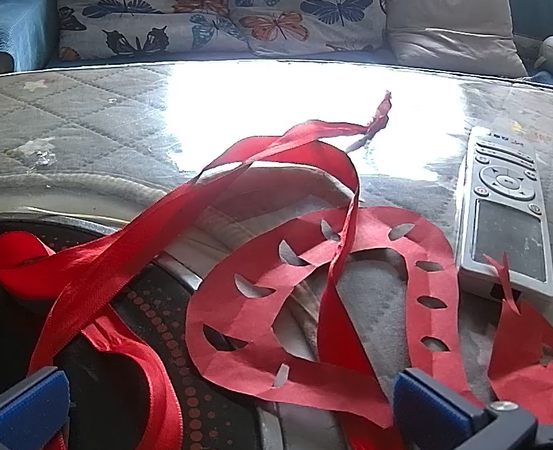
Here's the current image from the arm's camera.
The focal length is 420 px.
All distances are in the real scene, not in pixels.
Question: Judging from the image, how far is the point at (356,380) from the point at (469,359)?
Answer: Around 0.059m.

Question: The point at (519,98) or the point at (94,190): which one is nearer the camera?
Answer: The point at (94,190).

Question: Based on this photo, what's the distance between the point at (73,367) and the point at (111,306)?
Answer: Around 0.032m.

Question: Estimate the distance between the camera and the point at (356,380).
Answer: Around 0.153m.

